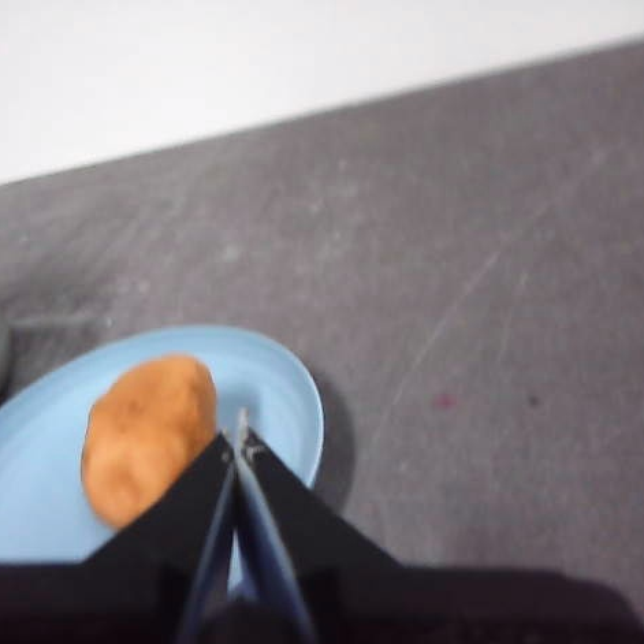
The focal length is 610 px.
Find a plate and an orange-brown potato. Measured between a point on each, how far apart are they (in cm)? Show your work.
Plate: pixel (6, 502), depth ≈ 31.2 cm
Orange-brown potato: pixel (152, 423), depth ≈ 25.8 cm
Offset across the image ≈ 9.4 cm
Depth offset = 31.2 - 25.8 = 5.4 cm
Distance = √(offset across the image² + depth offset²) = √(9.4² + 5.4²) = 10.8 cm
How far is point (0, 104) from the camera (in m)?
0.839
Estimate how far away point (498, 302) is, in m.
0.344
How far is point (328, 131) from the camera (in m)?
0.669
